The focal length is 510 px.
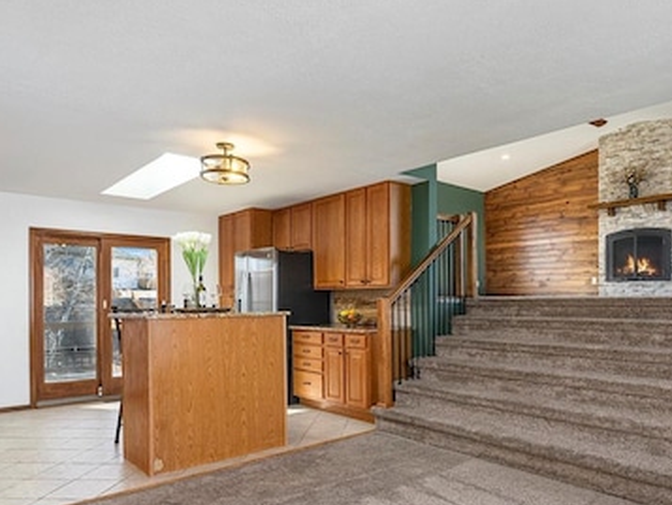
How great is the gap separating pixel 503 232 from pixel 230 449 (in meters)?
7.47

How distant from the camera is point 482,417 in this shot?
159 inches

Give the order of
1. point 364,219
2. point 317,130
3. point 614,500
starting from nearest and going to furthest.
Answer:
point 614,500, point 317,130, point 364,219

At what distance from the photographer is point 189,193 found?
6.07 meters

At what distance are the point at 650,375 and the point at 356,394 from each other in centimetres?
269

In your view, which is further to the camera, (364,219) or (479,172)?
(479,172)

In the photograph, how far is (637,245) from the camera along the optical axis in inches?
298

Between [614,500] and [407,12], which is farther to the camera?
[614,500]

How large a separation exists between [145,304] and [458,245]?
406 centimetres

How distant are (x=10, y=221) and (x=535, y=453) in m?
5.93

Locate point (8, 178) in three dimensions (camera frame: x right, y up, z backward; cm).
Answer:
(-315, 70, -540)

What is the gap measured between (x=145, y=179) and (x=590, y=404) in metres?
5.01

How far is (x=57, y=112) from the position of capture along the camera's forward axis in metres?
3.56

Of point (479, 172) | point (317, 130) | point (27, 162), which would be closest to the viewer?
point (317, 130)

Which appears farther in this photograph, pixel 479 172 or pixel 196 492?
pixel 479 172

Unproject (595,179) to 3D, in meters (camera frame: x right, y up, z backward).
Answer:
(4.52, 1.24, -8.56)

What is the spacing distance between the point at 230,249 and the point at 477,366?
4.14m

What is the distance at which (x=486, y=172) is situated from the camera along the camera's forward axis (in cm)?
905

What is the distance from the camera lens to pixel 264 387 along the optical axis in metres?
4.12

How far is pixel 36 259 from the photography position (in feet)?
20.6

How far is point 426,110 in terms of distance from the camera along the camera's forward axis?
11.2 feet

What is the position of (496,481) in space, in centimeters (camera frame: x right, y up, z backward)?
(107, -152, -320)

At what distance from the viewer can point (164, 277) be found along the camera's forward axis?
277 inches
